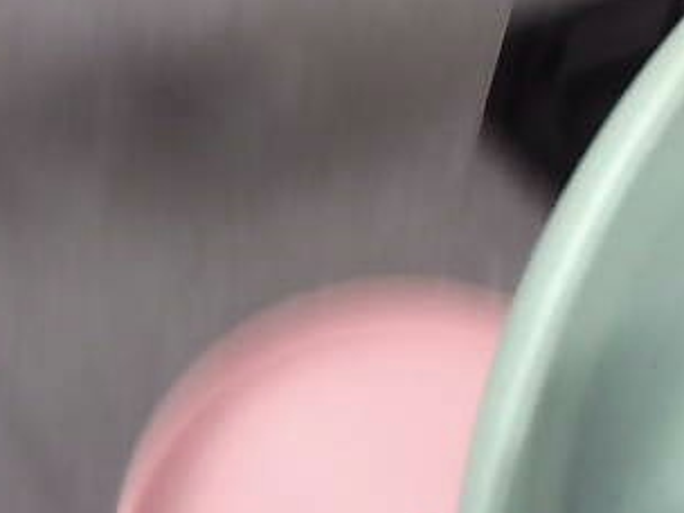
From where this photo was taken, how far away is the surface at x=66, y=507? 0.374 metres
nearer the camera? the surface at x=448, y=84 or the surface at x=415, y=426 the surface at x=415, y=426
how far is it the surface at x=66, y=507 to the surface at x=415, y=426 0.130 metres
From this vantage point, how far off is the surface at x=340, y=469? 0.383 metres
Am I right that the surface at x=151, y=181 is closer to the camera than the surface at x=448, y=419, or not? no
Say the depth of the surface at x=174, y=106. 0.489 metres
